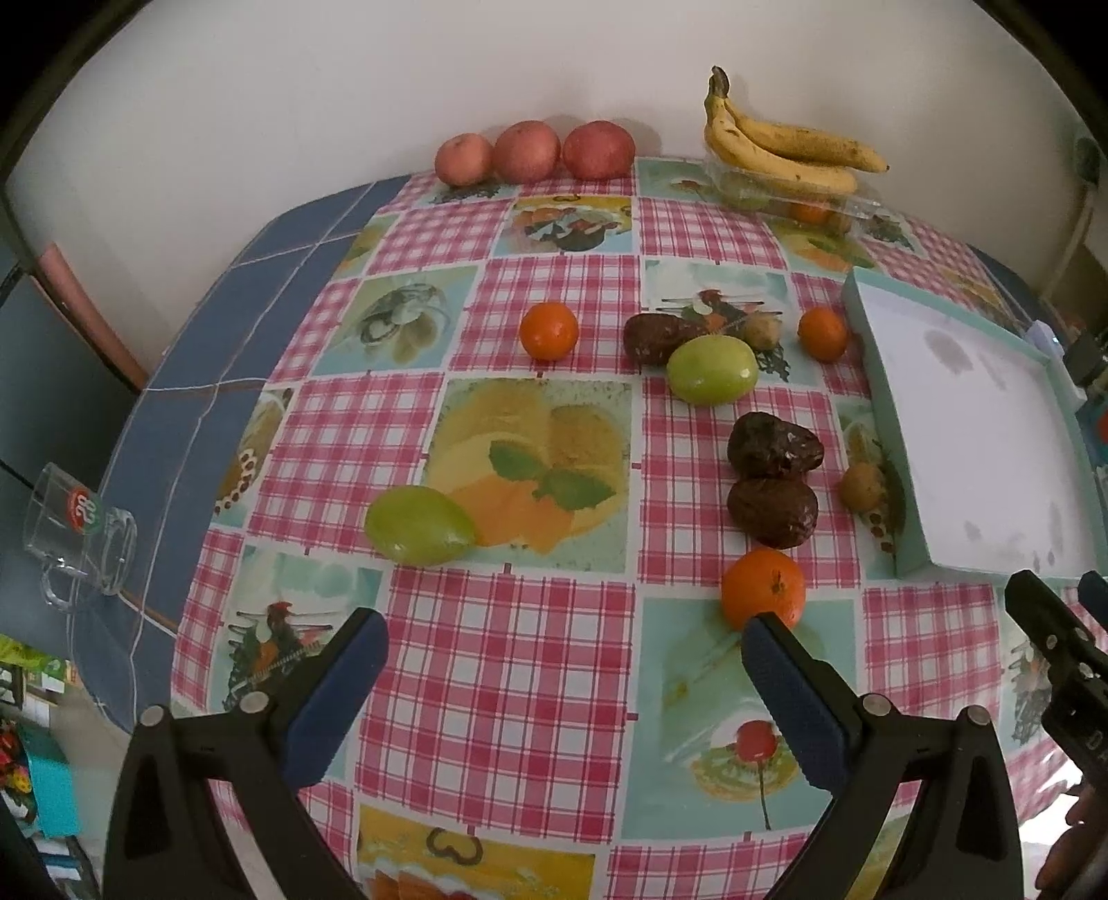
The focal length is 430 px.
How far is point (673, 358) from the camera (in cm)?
21.6
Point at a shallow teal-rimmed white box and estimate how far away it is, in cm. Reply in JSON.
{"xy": [917, 563], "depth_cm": 15.6}
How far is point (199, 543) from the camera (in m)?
0.223
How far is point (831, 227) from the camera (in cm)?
30.7
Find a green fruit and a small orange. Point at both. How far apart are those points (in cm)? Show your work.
Green fruit: pixel (413, 526), depth ≈ 18.2 cm
Small orange: pixel (548, 329), depth ≈ 23.3 cm
Offset across the image ≈ 12.3 cm
Depth offset = 23.3 - 18.2 = 5.1 cm
Total distance = √(offset across the image² + depth offset²) = √(12.3² + 5.1²) = 13.3 cm
